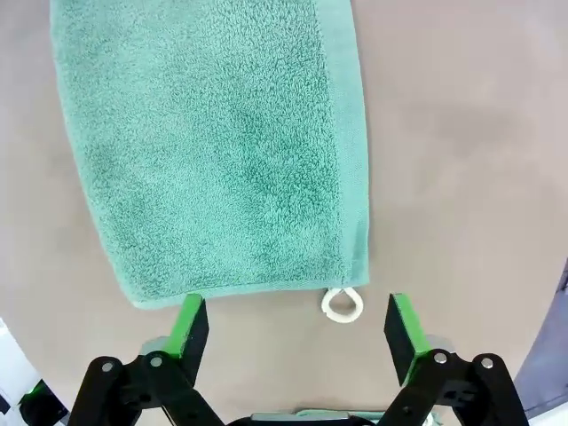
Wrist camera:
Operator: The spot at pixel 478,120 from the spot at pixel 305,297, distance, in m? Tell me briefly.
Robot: I get 0.160 m.
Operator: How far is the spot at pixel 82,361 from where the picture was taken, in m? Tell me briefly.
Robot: Approximately 0.275 m.
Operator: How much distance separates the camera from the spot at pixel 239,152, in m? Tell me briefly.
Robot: Maybe 0.174 m.
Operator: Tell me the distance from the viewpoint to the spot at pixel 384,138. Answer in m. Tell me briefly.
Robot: Around 0.168 m.
